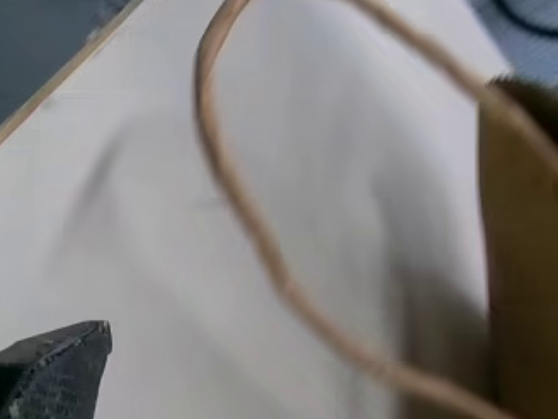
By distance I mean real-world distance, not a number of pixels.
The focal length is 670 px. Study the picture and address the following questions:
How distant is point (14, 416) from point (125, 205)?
0.097 metres

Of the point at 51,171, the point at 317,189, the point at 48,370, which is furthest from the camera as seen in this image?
the point at 317,189

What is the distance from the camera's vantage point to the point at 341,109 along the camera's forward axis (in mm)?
312

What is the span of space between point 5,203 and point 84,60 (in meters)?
0.058

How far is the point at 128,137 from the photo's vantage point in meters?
0.177

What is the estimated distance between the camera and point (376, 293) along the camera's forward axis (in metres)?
0.253

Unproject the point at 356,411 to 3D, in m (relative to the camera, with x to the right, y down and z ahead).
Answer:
(0.023, 0.060, 0.196)

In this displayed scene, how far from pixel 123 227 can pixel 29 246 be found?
0.090 feet

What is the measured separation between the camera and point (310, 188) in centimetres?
24.8

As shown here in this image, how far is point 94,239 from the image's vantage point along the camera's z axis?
149 mm

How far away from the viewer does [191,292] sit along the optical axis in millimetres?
164

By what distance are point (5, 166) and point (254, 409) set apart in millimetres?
80

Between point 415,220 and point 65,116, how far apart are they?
19.8 centimetres

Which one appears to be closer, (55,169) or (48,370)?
(48,370)

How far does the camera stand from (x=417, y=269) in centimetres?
29.7

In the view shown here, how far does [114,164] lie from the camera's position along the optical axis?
0.168 meters

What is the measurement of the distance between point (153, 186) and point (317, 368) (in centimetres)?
6.9

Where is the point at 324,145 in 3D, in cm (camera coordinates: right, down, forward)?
(1.8, -2.6, 27.8)

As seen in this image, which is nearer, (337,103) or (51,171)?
(51,171)

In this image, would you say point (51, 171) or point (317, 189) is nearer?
point (51, 171)

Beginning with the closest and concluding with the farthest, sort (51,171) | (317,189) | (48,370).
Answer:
(48,370) < (51,171) < (317,189)

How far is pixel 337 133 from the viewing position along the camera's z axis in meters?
0.295

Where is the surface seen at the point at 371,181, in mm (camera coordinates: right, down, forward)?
(41, -12, 301)
